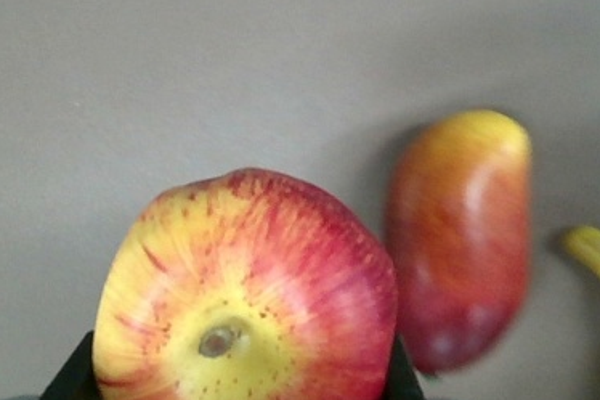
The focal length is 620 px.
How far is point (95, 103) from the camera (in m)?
0.346
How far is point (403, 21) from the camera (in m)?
0.310
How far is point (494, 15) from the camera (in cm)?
30.2
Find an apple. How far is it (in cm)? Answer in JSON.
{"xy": [249, 307], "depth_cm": 12.6}
